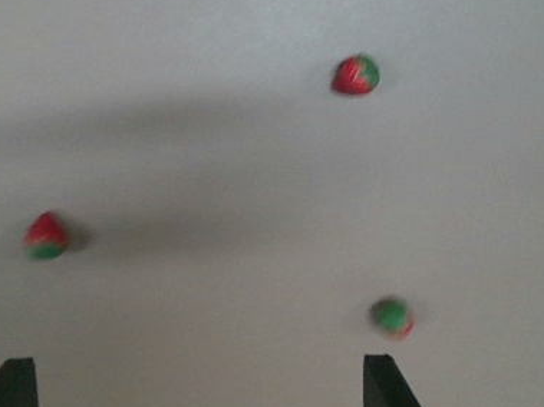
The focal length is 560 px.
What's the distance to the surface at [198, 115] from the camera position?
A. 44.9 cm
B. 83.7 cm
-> A. 44.9 cm
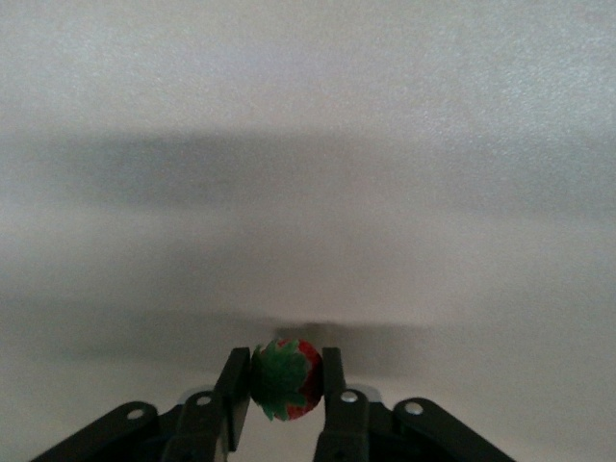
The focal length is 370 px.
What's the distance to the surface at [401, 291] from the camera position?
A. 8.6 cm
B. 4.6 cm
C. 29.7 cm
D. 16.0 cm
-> D. 16.0 cm
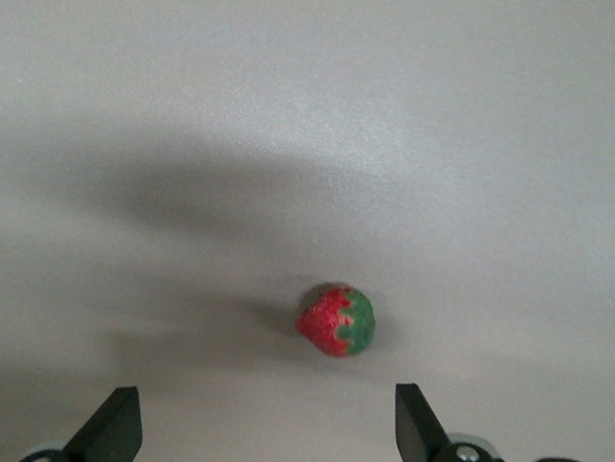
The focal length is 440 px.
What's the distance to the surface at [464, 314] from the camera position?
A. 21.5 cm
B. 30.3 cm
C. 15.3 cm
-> A. 21.5 cm
